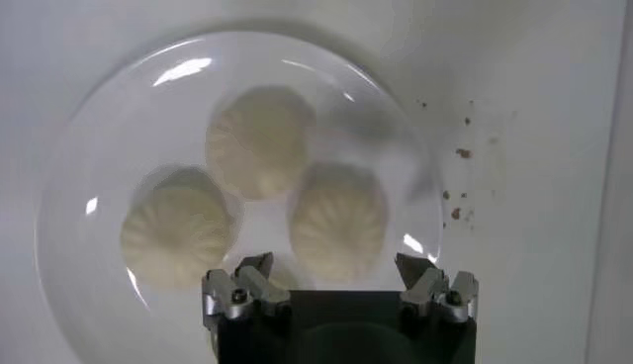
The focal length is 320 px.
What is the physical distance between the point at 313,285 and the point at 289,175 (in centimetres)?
10.0

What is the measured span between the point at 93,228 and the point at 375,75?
26.5 centimetres

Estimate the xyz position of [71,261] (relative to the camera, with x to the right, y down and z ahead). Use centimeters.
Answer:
(-19.6, 6.2, 25.3)

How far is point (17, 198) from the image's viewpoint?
0.260 meters

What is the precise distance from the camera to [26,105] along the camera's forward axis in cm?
25.6

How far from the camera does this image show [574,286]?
12.46 inches

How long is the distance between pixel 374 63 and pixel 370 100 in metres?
0.040

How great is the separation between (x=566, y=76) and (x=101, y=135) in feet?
1.335

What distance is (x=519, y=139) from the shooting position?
302 millimetres

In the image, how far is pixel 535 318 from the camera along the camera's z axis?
31.5 centimetres

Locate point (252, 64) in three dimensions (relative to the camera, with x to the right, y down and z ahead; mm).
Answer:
(-52, -92, 250)

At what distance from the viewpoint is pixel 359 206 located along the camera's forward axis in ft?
0.936

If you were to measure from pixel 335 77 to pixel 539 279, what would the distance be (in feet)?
0.899

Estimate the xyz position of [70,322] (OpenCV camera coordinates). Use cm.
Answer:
(-20.1, 11.2, 25.8)

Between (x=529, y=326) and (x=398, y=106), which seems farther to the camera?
(x=529, y=326)

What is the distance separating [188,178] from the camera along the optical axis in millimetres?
267

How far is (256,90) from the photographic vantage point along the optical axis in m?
0.259

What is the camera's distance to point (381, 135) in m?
0.275

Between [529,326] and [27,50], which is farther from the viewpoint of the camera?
[529,326]

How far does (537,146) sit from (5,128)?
0.458m
